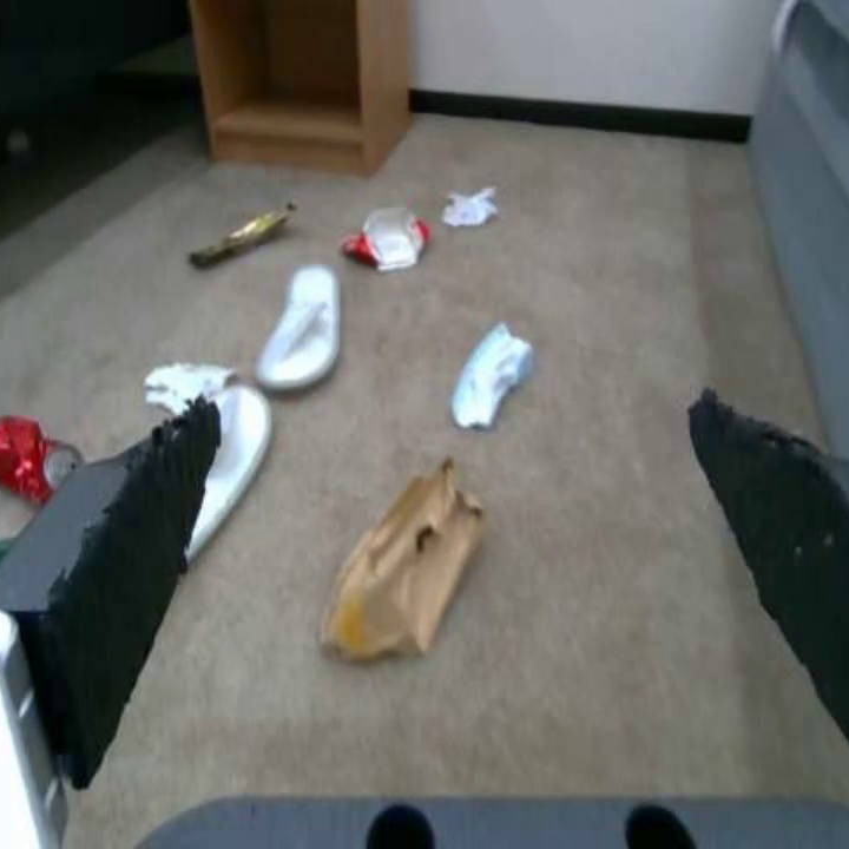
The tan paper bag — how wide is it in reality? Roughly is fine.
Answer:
10 cm.
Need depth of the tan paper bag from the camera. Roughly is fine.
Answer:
52 cm.
